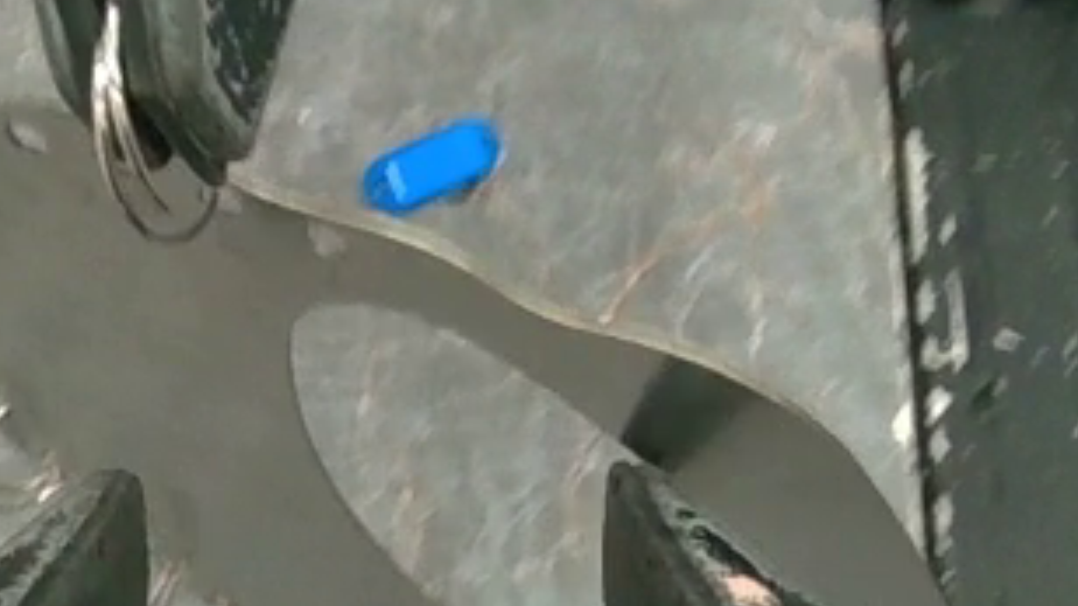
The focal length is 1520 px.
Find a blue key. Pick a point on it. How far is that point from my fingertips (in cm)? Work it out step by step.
Where the fingertips would meet: at (368, 502), depth ≈ 14.9 cm
Blue key: at (442, 166), depth ≈ 49.4 cm
Forward = object depth - fingertip depth = 49.4 - 14.9 = 34.5 cm
Right of the fingertips ≈ 2.0 cm
Down from the fingertips ≈ -6.6 cm
Distance = sqrt(forward^2 + right^2 + down^2) = sqrt(34.5^2 + 2.0^2 + (-6.6)^2) = 35.2 cm
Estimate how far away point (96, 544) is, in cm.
12.3
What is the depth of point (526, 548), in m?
0.424
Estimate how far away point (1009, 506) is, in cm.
40.1
